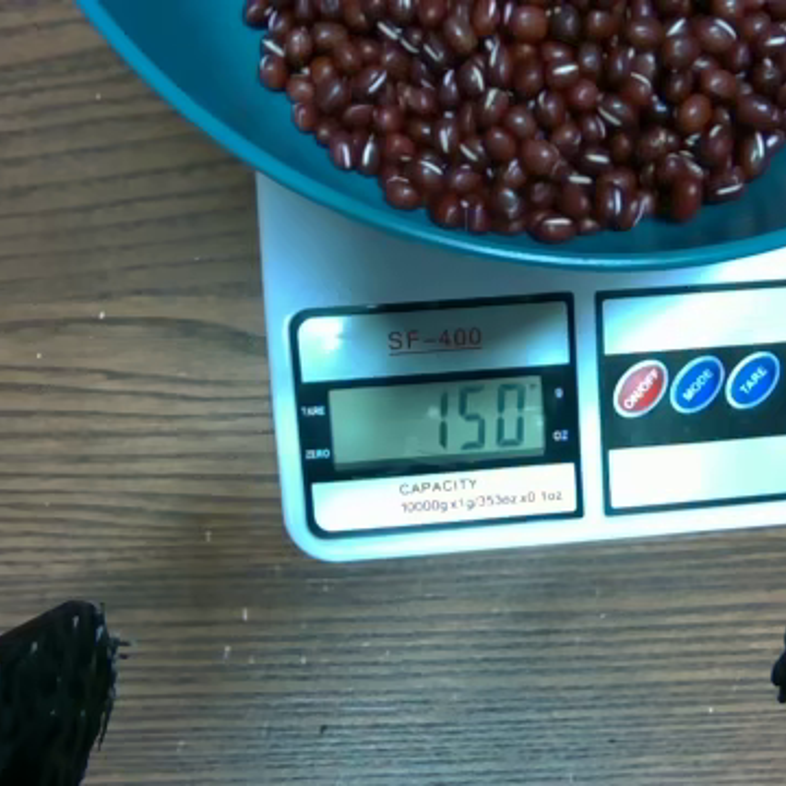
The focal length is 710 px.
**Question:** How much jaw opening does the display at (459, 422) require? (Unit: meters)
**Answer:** 0.019 meters

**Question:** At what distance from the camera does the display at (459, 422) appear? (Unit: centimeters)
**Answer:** 17.4 centimeters

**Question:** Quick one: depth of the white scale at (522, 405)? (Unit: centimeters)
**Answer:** 17.5 centimeters

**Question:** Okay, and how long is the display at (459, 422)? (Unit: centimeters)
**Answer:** 5.1 centimeters

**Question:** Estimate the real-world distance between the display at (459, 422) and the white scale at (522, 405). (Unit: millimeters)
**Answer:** 16 millimeters

